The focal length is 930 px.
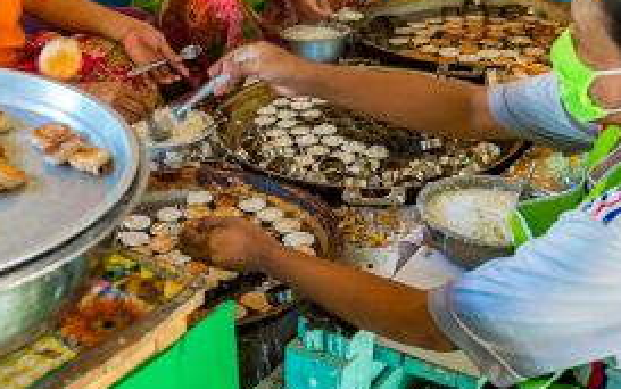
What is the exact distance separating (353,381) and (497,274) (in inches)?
13.9

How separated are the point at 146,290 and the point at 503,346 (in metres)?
0.56

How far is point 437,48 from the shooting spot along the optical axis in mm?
3420

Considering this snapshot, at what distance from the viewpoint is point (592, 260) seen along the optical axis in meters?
1.39

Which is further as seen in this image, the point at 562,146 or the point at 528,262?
the point at 562,146

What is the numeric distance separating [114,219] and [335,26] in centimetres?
222

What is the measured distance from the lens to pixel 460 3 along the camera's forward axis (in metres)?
3.95

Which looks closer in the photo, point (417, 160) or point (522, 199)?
point (522, 199)

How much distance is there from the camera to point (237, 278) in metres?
2.04

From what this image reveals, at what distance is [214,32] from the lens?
325 centimetres

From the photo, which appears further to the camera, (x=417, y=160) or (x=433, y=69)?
(x=433, y=69)

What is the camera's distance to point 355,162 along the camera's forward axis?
2614 mm

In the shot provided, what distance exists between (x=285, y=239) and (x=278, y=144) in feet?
1.79

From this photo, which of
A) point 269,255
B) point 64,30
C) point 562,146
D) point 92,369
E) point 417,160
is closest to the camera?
point 92,369

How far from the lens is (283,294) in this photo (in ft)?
6.59

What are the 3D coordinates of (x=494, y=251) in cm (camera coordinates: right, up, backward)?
(35, -11, -187)

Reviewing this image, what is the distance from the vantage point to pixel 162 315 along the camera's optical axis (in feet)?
4.77

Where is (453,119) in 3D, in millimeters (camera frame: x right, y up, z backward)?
(324, 174, -2183)

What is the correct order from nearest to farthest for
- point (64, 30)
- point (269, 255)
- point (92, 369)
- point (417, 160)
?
point (92, 369)
point (269, 255)
point (417, 160)
point (64, 30)

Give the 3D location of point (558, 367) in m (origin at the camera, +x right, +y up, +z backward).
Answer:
(0.37, -0.26, -1.48)

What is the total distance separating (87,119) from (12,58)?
155 centimetres

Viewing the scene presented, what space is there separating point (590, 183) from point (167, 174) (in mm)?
1085

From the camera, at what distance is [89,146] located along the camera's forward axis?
57.7 inches
